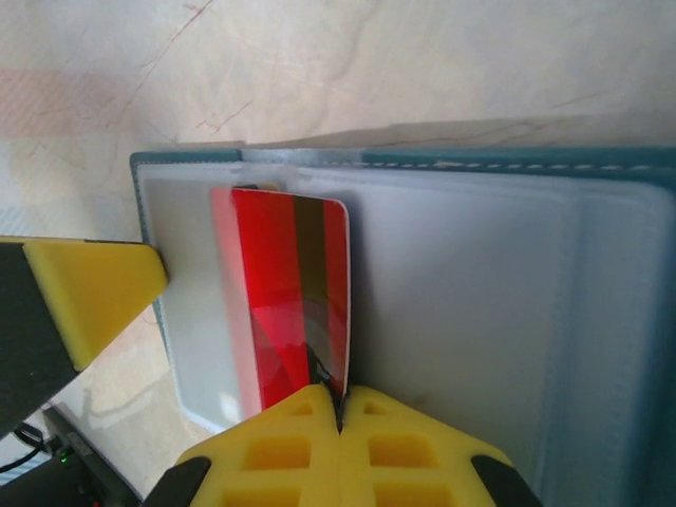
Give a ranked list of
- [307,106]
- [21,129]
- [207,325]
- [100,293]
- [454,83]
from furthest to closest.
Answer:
[21,129] → [207,325] → [100,293] → [307,106] → [454,83]

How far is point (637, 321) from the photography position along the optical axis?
0.061 metres

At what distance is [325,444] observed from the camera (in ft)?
0.219

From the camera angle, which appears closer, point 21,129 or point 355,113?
point 355,113

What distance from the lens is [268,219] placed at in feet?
0.324

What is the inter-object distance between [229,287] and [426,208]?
67 millimetres

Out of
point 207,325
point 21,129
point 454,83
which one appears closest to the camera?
point 454,83

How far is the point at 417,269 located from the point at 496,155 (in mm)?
25

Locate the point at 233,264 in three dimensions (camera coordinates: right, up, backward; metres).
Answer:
(-0.027, -0.003, -0.115)

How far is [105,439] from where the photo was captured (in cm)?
31.3

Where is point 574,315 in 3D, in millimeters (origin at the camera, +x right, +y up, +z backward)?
(39, -10, -66)

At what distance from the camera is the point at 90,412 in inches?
12.57

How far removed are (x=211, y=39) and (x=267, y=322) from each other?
2.96 inches

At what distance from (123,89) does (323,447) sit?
0.139 meters

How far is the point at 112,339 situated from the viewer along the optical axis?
0.381ft

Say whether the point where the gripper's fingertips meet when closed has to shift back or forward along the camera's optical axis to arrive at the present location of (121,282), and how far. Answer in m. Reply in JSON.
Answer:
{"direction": "forward", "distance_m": 0.029}

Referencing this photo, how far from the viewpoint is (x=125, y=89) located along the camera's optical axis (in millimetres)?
143

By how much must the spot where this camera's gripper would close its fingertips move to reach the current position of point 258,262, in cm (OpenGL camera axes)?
(-2.1, 3.3, -1.4)

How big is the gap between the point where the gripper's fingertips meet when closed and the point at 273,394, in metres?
0.030

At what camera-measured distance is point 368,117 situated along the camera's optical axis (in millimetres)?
82

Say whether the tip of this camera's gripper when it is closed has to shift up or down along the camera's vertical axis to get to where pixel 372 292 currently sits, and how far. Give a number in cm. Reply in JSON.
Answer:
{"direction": "up", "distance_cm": 2.7}

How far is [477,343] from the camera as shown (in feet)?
0.257

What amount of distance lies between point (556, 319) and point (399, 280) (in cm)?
2.9

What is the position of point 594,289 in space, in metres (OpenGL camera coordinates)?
(0.041, -0.005, -0.064)

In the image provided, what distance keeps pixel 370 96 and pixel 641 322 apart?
6.0 centimetres

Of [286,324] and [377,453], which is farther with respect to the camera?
[286,324]

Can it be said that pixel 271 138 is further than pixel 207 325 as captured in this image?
No
